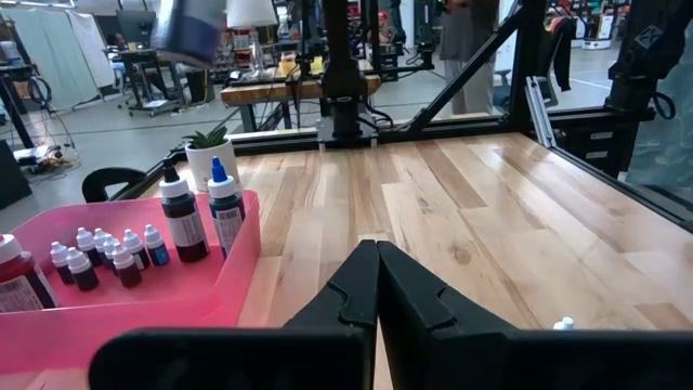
- Would a small move of the gripper to the camera's left take it farther from the blue cap at (219, 171)?
= no
- If you kept only the pixel columns with index above width / 2, would the black cap at (170, 173) still be visible?
= no
